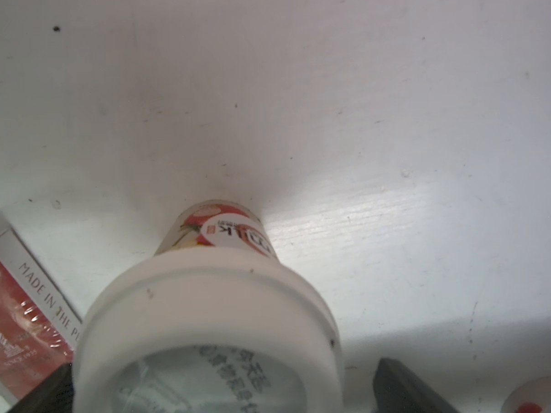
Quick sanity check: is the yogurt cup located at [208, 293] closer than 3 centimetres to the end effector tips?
Nope.
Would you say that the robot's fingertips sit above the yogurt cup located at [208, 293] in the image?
Nope.
